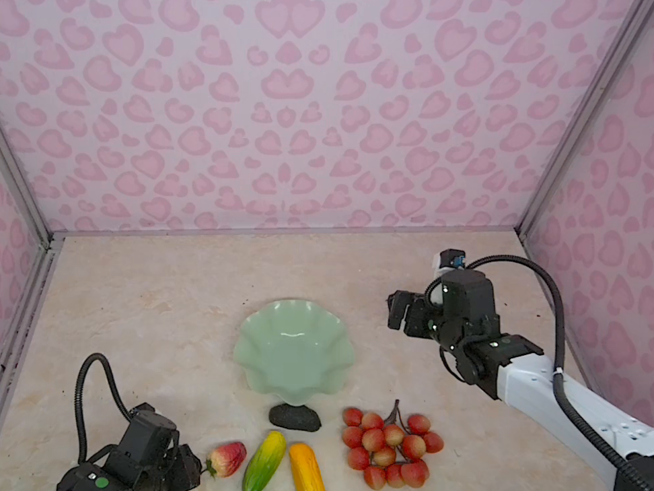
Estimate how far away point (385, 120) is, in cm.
104.4
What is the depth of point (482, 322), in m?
0.673
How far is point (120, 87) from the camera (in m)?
0.984
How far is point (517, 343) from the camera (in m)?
0.641
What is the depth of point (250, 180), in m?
1.158
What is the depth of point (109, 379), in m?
0.763
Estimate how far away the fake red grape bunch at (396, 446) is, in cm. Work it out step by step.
Edge pixels: (348, 450), (445, 443)
True span ≈ 17.0 cm
Span in pixels = √((445 − 348)² + (450 − 443)²) = 97 px
Focal length ≈ 500 px
Depth = focal length × true span ÷ span in pixels = 500 × 17.0 ÷ 97 = 87.6 cm
